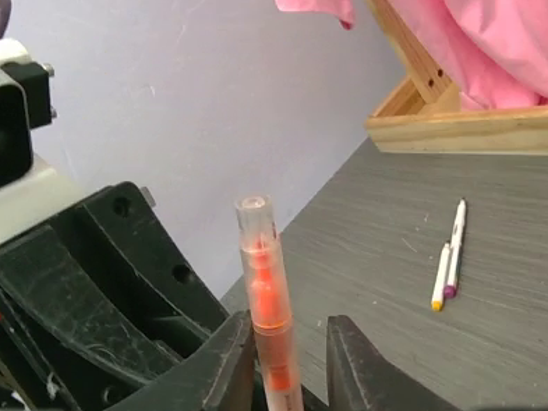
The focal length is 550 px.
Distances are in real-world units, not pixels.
Can you estimate how far the point at [3, 190] is from the point at [74, 385]?
3.0 inches or so.
Could you tell me how far apart the point at [513, 123] and the point at [186, 369] really are?
It's about 20.9 inches.
Farther one, the point at [3, 190] or the point at [361, 201]?
The more distant is the point at [361, 201].
Which is farther away in this picture, the point at [269, 120] or the point at [513, 123]?
The more distant is the point at [269, 120].
Is the point at [74, 385] less than 4 inches out from the lens? Return a boolean.
False
Does the gap between the lens and the point at [186, 369] exceed 2 inches? Return a boolean.
True
What is the distance between the camera and the point at [435, 134]?
Estimated at 25.9 inches.
